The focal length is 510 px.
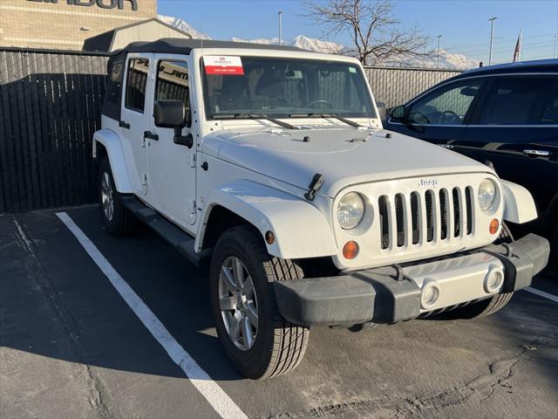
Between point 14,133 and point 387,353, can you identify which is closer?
point 387,353

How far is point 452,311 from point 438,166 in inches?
58.7

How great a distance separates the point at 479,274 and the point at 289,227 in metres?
1.16

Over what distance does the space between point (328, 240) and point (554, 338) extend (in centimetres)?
225

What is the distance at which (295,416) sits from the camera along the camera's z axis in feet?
9.41

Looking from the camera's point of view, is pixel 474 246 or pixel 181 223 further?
pixel 181 223

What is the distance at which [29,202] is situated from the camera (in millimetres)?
7320

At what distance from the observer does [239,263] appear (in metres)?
3.13

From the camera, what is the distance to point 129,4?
93.4ft

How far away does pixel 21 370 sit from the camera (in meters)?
3.32

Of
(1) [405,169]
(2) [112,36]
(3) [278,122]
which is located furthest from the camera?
(2) [112,36]

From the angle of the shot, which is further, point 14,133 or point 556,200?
point 14,133

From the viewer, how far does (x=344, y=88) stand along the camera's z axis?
15.3 ft

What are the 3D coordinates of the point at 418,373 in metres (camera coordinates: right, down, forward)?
(0.90, 1.06, 3.32)

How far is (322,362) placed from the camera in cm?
343

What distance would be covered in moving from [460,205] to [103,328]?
2718mm

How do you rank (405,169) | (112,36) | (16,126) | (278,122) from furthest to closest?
1. (112,36)
2. (16,126)
3. (278,122)
4. (405,169)

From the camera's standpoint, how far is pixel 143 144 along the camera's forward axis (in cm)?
506

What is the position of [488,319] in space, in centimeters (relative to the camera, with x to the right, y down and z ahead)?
(168, 88, 411)

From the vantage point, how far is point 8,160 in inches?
277

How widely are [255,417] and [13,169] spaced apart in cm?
580

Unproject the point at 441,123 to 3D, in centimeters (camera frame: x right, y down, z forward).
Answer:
(181, -96, 571)

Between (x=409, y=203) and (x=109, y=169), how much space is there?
13.4 feet
